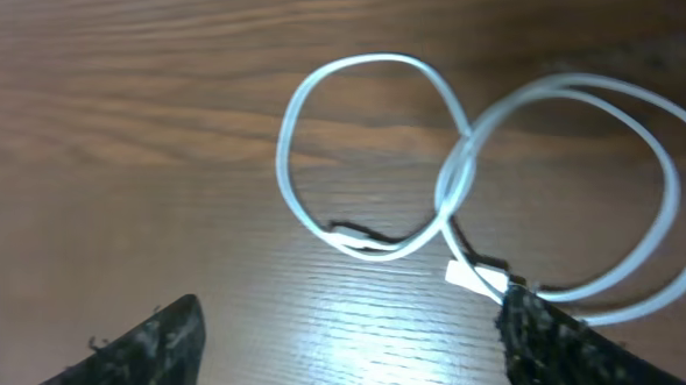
Query: Pixel x=592, y=228: more than 400 millimetres from the lens or not?
[A] No
[B] Yes
Result: [A] No
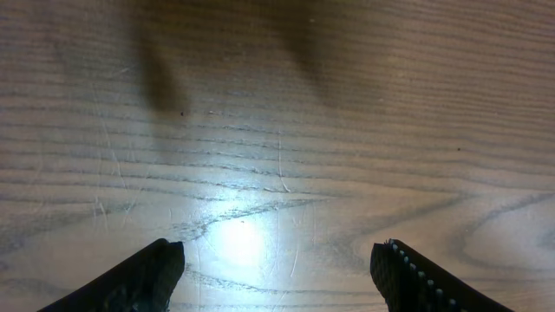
Query: Pixel x=105, y=69: more than 70 millimetres from the lens or not?
[A] No
[B] Yes
Result: [B] Yes
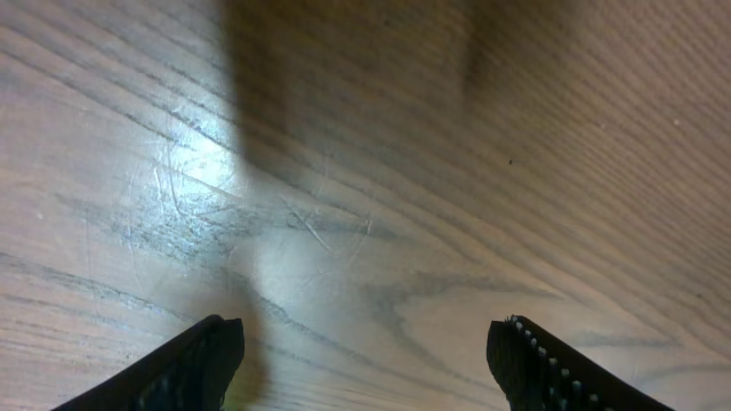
Query: Pixel x=651, y=102: more than 70 millimetres from the lens or not?
[A] No
[B] Yes
Result: [B] Yes
